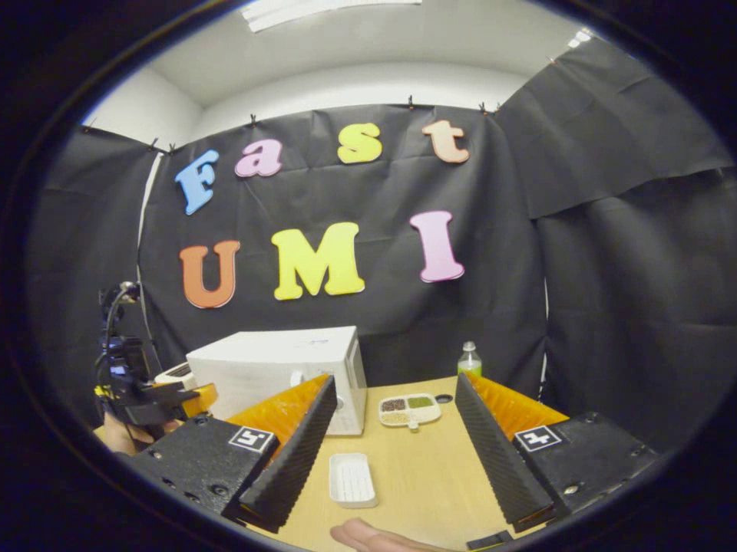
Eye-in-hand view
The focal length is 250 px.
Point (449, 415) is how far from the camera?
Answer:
49.9 centimetres
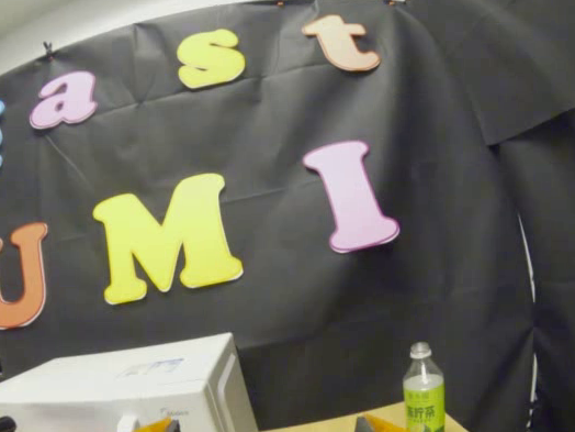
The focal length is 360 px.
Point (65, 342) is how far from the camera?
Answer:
69.9 centimetres
